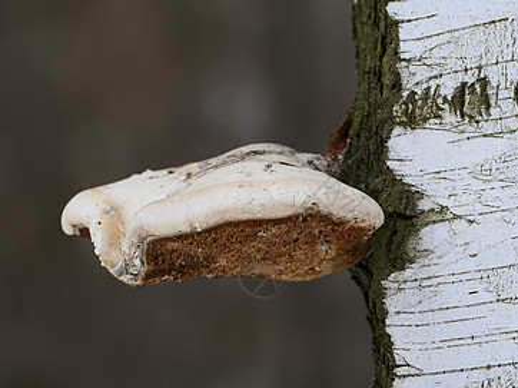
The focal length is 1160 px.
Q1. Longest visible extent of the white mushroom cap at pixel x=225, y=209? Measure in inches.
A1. It comes to about 5.1 in.

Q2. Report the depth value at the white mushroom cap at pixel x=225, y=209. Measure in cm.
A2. The depth is 45.1 cm.

